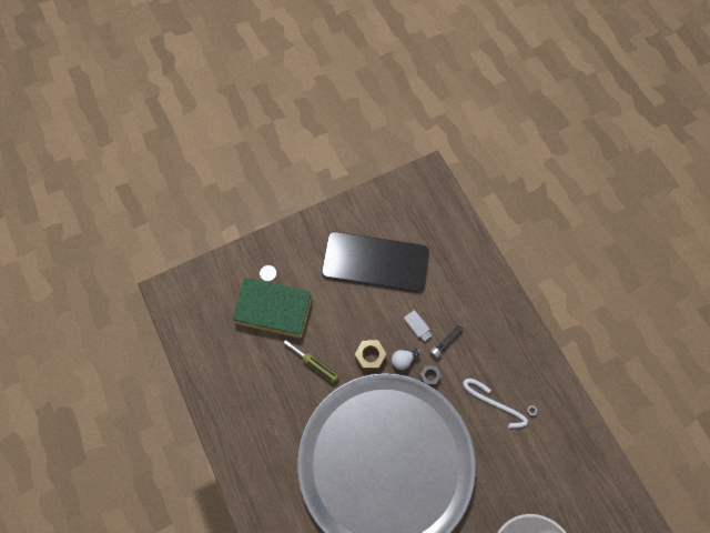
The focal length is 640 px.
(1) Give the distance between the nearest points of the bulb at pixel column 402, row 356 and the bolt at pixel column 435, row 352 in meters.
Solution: 0.015
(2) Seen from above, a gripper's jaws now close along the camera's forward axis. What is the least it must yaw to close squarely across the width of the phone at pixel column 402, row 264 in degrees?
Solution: 9
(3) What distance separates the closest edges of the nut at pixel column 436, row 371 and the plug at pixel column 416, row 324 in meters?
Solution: 0.037
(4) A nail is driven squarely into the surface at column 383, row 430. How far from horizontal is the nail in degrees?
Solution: 90
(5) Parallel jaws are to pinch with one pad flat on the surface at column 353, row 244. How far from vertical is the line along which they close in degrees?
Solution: 0
